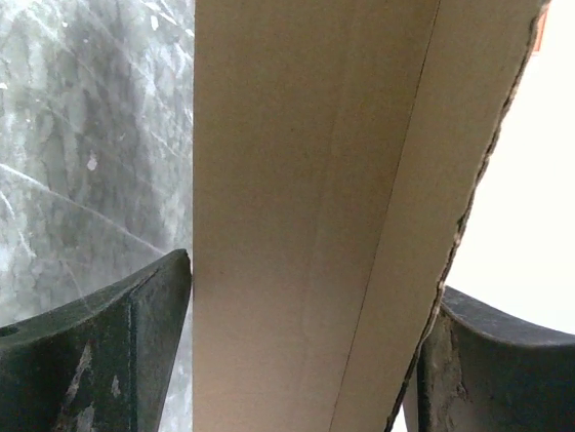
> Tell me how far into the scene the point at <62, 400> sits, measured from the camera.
7.2 centimetres
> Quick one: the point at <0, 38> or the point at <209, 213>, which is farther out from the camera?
the point at <0, 38>
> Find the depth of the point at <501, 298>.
59.6 centimetres
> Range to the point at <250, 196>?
11.4 centimetres
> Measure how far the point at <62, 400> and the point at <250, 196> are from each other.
6.4 centimetres
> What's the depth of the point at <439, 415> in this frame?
8.7 centimetres
